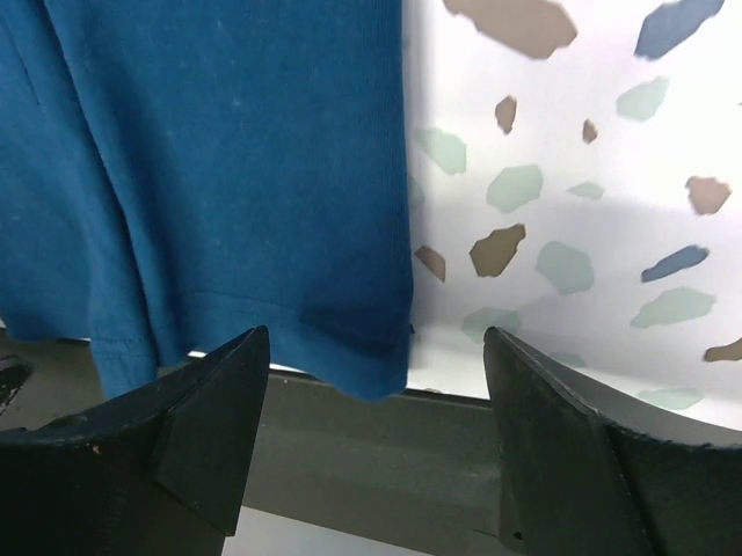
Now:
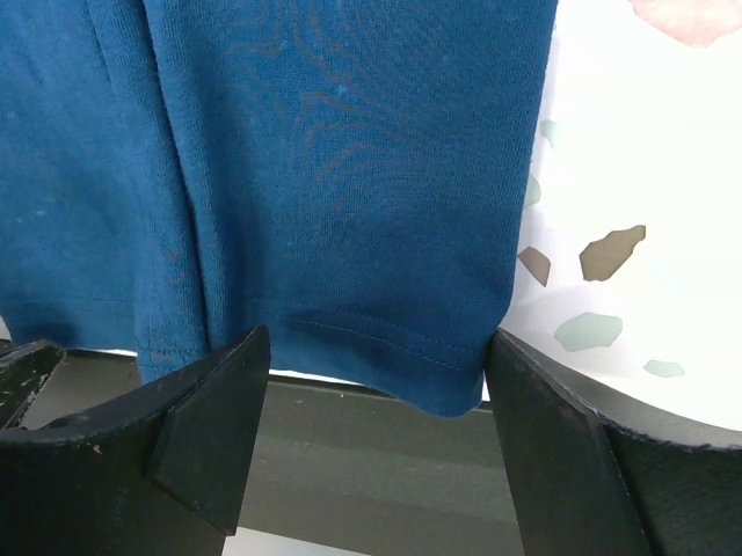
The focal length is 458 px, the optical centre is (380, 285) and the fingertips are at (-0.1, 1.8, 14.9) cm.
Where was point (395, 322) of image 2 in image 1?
[317, 313]
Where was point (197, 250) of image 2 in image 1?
[132, 250]
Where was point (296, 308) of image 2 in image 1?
[232, 301]
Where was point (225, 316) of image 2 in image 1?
[164, 309]
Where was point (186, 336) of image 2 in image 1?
[129, 327]
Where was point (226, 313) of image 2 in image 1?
[165, 305]
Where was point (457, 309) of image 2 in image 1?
[368, 301]
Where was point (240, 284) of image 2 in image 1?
[178, 279]
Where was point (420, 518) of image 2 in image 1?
[371, 497]
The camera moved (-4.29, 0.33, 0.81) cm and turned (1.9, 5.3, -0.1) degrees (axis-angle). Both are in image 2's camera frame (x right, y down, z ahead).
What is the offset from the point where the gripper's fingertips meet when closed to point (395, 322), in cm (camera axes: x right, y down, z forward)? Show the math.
In image 1: (317, 313)
Lens distortion: small
With the camera's turn undone = (317, 313) rotated by (-1.9, -5.3, 0.1) degrees = (273, 329)
Parallax in x = 273 − 395 = -122 px
Pixels from centre = 273 − 380 = -107 px
Depth = (focal length × move right − pixels from centre × move ahead) ÷ parallax = (458 × (-4.29) − (-107) × 0.81) ÷ (-122) = (-1964.82 − (-86.67)) ÷ (-122) = -1878.15 ÷ (-122) = 15.4 cm
Right of the camera = (x − centre x) × depth ÷ focal length = (395 − 380) × 15.4 ÷ 458 = 0.5 cm
Down from the camera = (y − centre y) × depth ÷ focal length = (322 − 285) × 15.4 ÷ 458 = 1.2 cm
Offset = (right, down, depth) − fingertips = (0.5, 1.2, 15.4) − (-0.1, 1.8, 14.9) = (0.6, -0.6, 0.5) cm
Between the fingers? maybe
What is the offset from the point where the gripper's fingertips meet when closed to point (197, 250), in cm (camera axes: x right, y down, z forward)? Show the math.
In image 1: (132, 250)
Lens distortion: small
With the camera's turn undone = (132, 250) rotated by (-1.9, -5.3, 0.1) degrees = (75, 263)
Parallax in x = 75 − 197 = -122 px
Pixels from centre = 75 − 380 = -305 px
Depth = (focal length × move right − pixels from centre × move ahead) ÷ parallax = (458 × (-4.29) − (-305) × 0.81) ÷ (-122) = (-1964.82 − (-247.05)) ÷ (-122) = -1717.77 ÷ (-122) = 14.1 cm
Right of the camera = (x − centre x) × depth ÷ focal length = (197 − 380) × 14.1 ÷ 458 = -5.6 cm
Down from the camera = (y − centre y) × depth ÷ focal length = (250 − 285) × 14.1 ÷ 458 = -1.1 cm
Offset = (right, down, depth) − fingertips = (-5.6, -1.1, 14.1) − (-0.1, 1.8, 14.9) = (-5.5, -2.9, -0.8) cm
Between the fingers? no
